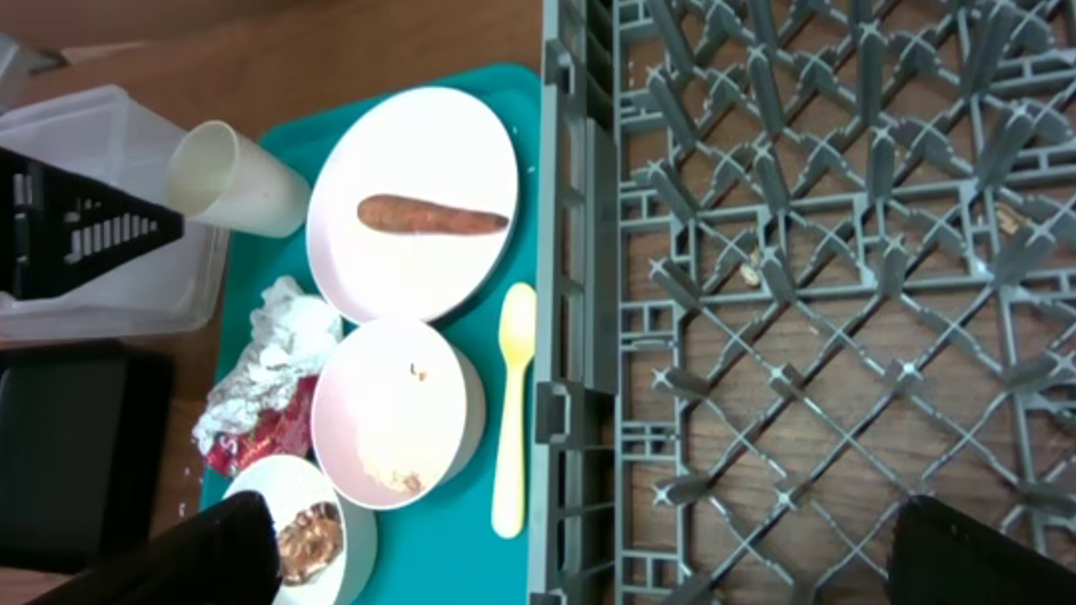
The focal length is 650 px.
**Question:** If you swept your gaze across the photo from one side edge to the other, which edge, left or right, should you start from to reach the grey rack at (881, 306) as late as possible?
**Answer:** left

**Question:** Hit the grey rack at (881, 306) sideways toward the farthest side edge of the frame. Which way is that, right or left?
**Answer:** left

